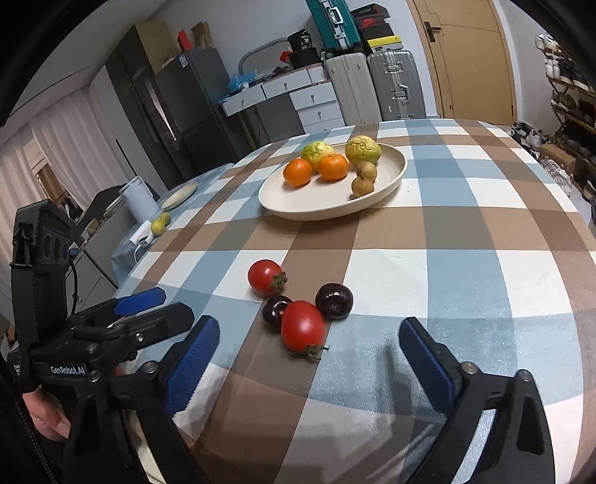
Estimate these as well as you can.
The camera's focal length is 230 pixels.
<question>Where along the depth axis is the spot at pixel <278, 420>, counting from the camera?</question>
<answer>5 inches.</answer>
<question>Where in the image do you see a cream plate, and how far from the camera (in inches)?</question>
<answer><298, 203>, 11 inches</answer>
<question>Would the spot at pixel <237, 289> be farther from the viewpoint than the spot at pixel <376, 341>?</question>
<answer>Yes.</answer>
